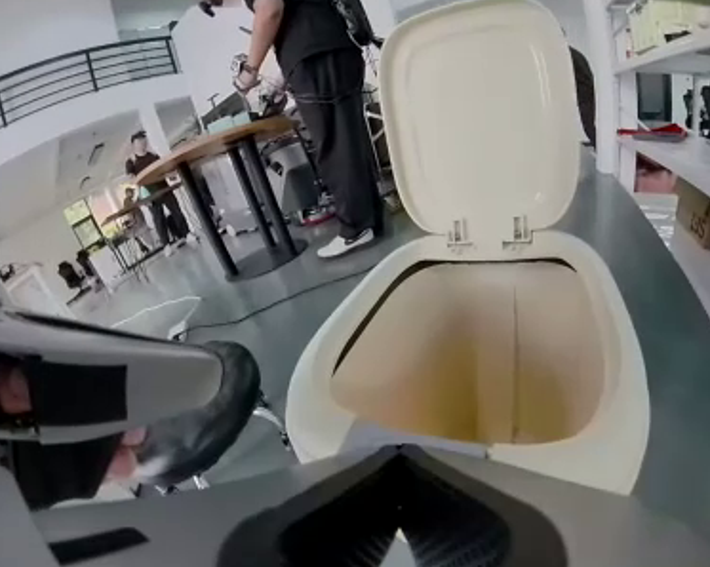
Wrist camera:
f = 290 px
Q: What's the distance between the spot at column 417, row 234 and the bin at pixel column 337, row 324?
a. 5.879 m
b. 1.269 m
c. 2.116 m
d. 3.527 m
A: b
Q: Could you check if the spot at column 400, row 212 is closer to the camera than 3.1 m?
a. No
b. Yes
A: b
Q: In terms of depth, which comes first from the camera: the bin at pixel column 337, row 324 or the spot at column 267, row 349?
a. the spot at column 267, row 349
b. the bin at pixel column 337, row 324
A: b
